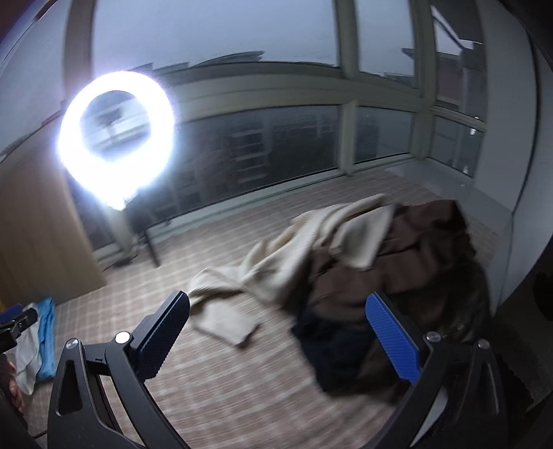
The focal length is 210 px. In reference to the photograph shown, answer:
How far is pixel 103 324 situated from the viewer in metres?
0.300

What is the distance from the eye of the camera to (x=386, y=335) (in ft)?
0.254

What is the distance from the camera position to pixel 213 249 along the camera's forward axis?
492 mm

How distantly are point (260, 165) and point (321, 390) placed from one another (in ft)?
2.123

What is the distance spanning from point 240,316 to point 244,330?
0.029 meters

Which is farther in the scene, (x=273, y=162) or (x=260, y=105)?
(x=273, y=162)

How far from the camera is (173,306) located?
88 millimetres

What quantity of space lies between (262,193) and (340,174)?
0.349 m

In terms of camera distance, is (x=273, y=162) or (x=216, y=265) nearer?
(x=216, y=265)

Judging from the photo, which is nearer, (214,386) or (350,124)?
(214,386)

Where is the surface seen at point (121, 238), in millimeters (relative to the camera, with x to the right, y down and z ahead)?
(-420, 19, 467)

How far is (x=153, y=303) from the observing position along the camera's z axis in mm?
353

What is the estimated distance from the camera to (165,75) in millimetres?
358

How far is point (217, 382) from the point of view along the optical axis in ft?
0.798

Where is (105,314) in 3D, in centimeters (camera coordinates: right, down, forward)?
(-36.5, 18.0, 32.1)

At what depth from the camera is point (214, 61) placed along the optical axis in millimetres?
415

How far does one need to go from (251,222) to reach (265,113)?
352mm

